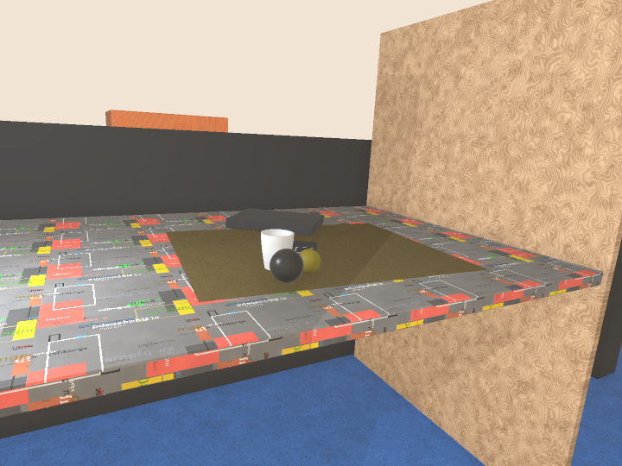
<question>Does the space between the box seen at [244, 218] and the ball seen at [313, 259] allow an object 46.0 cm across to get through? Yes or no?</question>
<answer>no</answer>
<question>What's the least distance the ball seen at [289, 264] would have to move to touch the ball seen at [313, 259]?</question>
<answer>1.8 cm</answer>
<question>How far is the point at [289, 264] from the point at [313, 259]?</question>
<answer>7.4 cm</answer>
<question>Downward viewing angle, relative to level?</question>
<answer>13 deg</answer>
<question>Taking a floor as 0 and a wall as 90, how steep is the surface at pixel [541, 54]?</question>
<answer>90 deg</answer>
